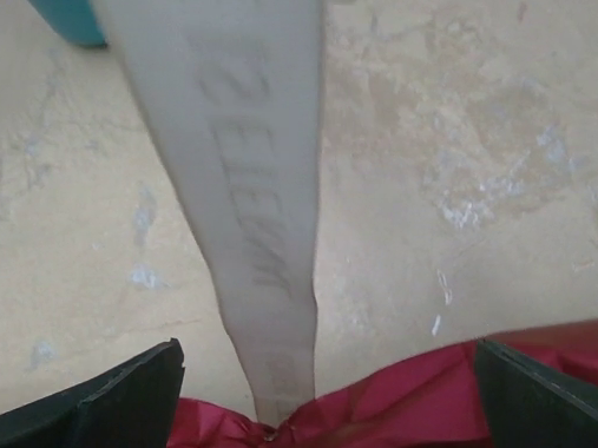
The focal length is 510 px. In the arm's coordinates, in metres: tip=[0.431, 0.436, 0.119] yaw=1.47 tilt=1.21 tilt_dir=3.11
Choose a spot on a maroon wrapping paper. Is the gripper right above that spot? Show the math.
Maroon wrapping paper: pixel (387, 442)
Going straight down, the gripper lands at: (372, 402)
Offset right in the image: about 0.012 m
Offset up in the image: about -0.023 m
Image right, in the arm's axes = (cos(yaw), sin(yaw)) = (cos(1.47), sin(1.47)) = (0.101, 0.995)
Image up, in the arm's axes = (-sin(yaw), cos(yaw)) = (-0.995, 0.101)
Move = offset right * image right + offset up * image up = 0.012 * (0.101, 0.995) + (-0.023) * (-0.995, 0.101) = (0.024, 0.010) m
New position = tip + move = (0.431, 0.436) + (0.024, 0.010) = (0.455, 0.446) m
Distance to move = sqrt(0.024^2 + 0.010^2) = 0.026 m
Lined up (within 0.02 m)? 0.026 >= 0.02, so no
